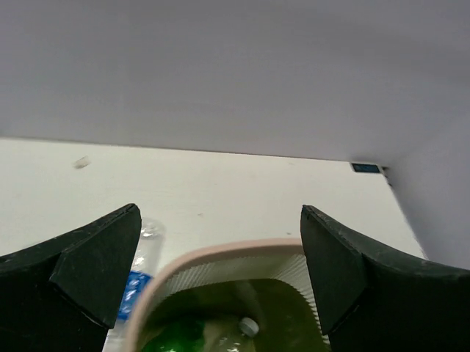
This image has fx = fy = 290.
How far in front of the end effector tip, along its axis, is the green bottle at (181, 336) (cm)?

1.0

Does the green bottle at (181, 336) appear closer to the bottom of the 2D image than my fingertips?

yes

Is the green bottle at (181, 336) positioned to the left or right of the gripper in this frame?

left

